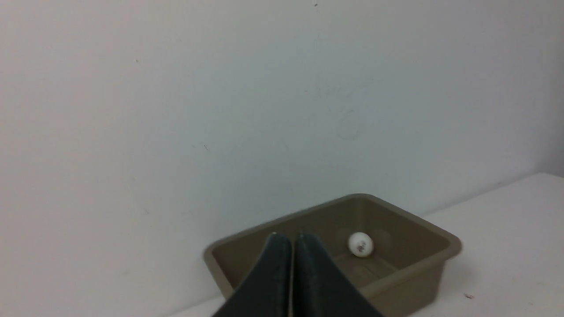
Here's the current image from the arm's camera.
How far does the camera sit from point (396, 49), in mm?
581
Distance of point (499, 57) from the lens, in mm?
655
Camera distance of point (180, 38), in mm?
469
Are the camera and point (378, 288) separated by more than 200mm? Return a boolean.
true
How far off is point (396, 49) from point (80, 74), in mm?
418
